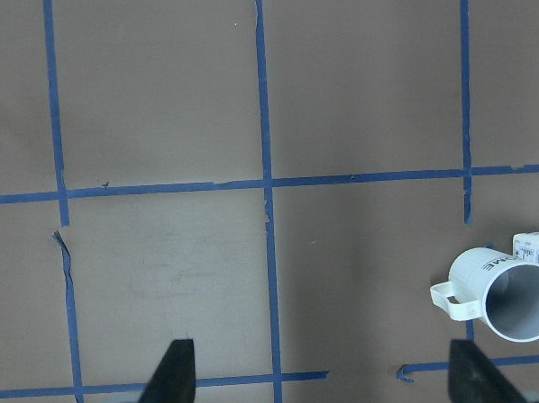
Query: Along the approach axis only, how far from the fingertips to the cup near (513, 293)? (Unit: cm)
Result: 33.1 centimeters
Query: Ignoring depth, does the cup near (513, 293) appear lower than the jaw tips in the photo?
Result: No
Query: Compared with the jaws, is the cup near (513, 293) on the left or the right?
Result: Right
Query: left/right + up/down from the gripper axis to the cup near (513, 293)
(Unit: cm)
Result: 25.6 centimeters right; 9.2 centimeters down
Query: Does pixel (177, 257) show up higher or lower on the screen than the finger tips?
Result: Higher
